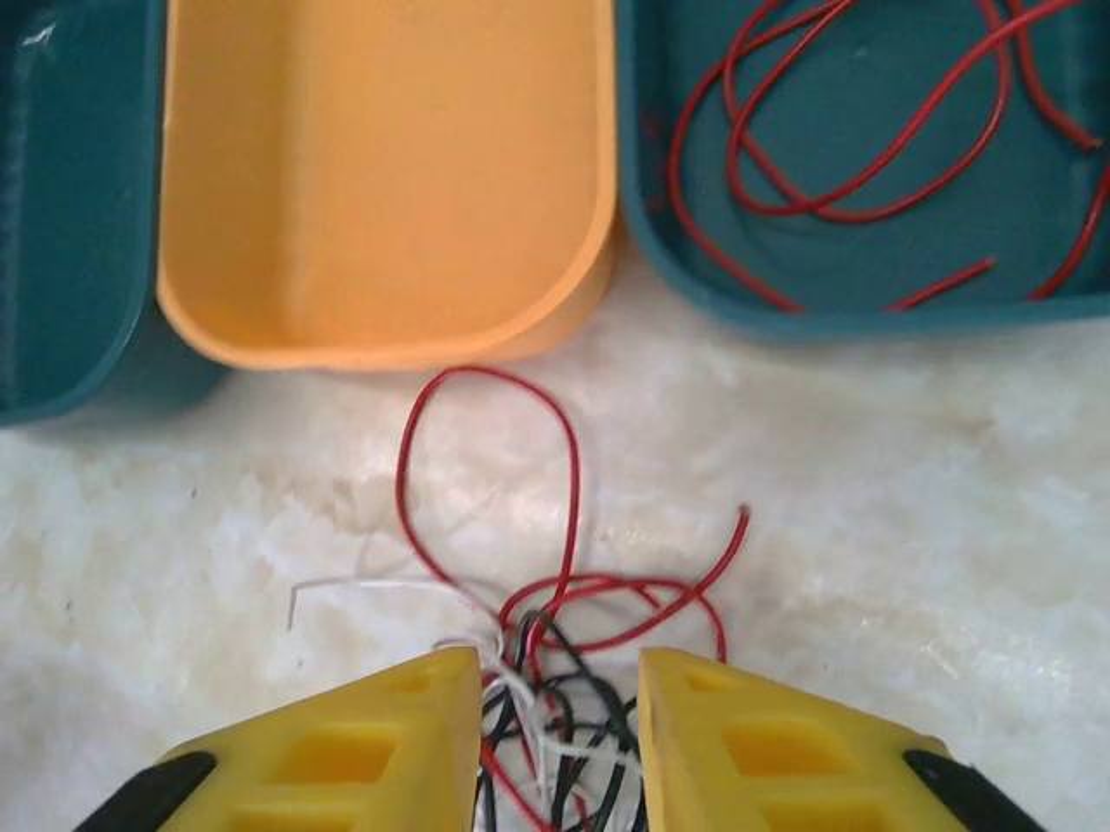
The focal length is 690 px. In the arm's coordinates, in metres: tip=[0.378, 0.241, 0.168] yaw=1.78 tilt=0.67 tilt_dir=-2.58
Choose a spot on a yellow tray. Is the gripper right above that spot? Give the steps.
Yellow tray: pixel (391, 169)
Spot straight below the gripper: (668, 595)
Error right in the picture: about -0.110 m
Error up in the picture: about 0.175 m
Picture right, in the arm's axes = (cos(yaw), sin(yaw)) = (cos(1.78), sin(1.78)) = (-0.208, 0.978)
Picture up, in the arm's axes = (-sin(yaw), cos(yaw)) = (-0.978, -0.208)
Move = error right * picture right + error up * picture up = -0.110 * (-0.208, 0.978) + 0.175 * (-0.978, -0.208) = (-0.148, -0.144) m
New position = tip + move = (0.378, 0.241) + (-0.148, -0.144) = (0.230, 0.097) m
Distance to move = sqrt((-0.148)^2 + (-0.144)^2) = 0.206 m
Lined up (within 0.02 m)? 0.206 >= 0.02, so no
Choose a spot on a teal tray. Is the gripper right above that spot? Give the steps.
Teal tray: pixel (1015, 208)
Spot straight below the gripper: (668, 595)
Error right in the picture: about 0.121 m
Error up in the picture: about 0.130 m
Picture right, in the arm's axes = (cos(yaw), sin(yaw)) = (cos(1.78), sin(1.78)) = (-0.208, 0.978)
Picture up, in the arm's axes = (-sin(yaw), cos(yaw)) = (-0.978, -0.208)
Move = error right * picture right + error up * picture up = 0.121 * (-0.208, 0.978) + 0.130 * (-0.978, -0.208) = (-0.152, 0.091) m
New position = tip + move = (0.378, 0.241) + (-0.152, 0.091) = (0.226, 0.332) m
Distance to move = sqrt((-0.152)^2 + 0.091^2) = 0.177 m
Lined up (within 0.02 m)? 0.177 >= 0.02, so no
